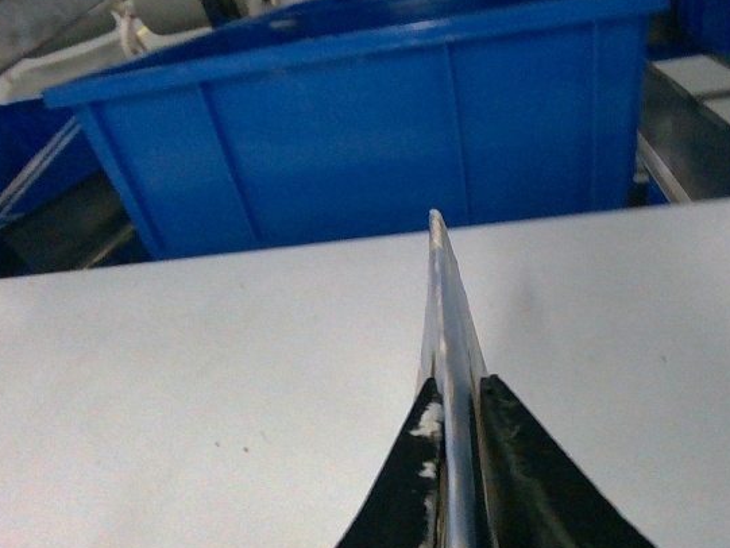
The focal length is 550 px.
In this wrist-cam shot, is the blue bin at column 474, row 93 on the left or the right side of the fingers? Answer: Right
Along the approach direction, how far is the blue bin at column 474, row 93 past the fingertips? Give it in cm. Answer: ~32.8 centimetres
